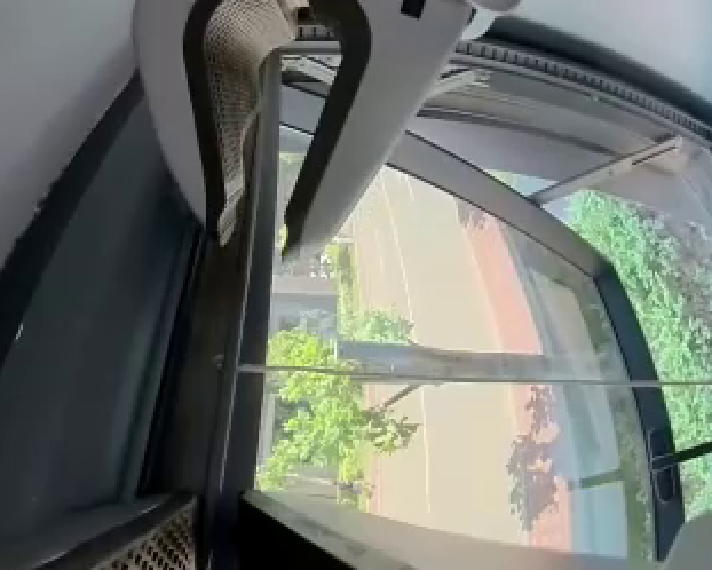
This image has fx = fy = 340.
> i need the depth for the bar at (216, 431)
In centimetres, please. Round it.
roughly 10 centimetres
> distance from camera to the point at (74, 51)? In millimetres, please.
roughly 134 millimetres
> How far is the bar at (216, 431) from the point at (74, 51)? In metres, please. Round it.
roughly 0.22 metres
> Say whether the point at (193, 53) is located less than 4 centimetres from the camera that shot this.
no
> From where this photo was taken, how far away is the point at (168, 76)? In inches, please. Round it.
roughly 4 inches
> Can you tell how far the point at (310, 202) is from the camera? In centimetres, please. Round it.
roughly 12 centimetres
